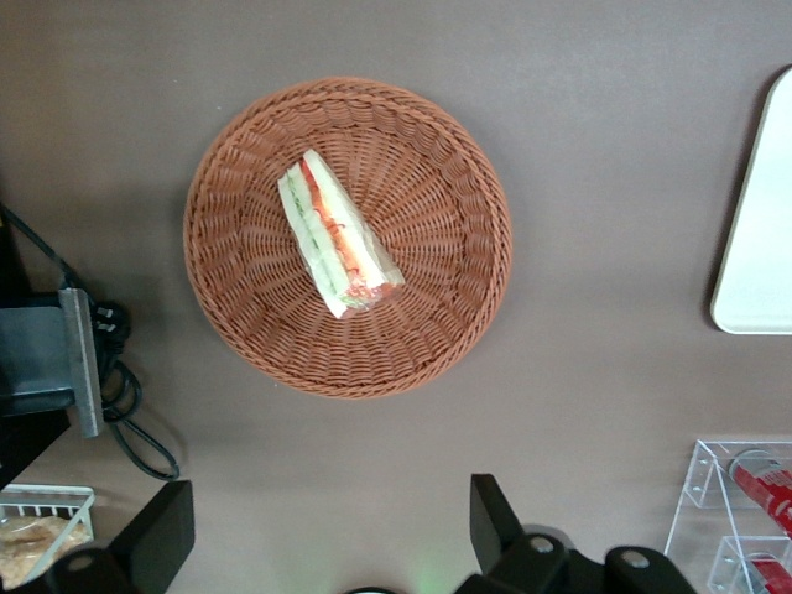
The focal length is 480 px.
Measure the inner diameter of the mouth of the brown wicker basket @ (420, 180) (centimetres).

27

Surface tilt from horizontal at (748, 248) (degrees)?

0

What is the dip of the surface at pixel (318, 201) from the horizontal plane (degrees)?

46

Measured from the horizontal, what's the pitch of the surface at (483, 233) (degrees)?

63

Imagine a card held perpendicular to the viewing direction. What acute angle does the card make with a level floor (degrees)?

19

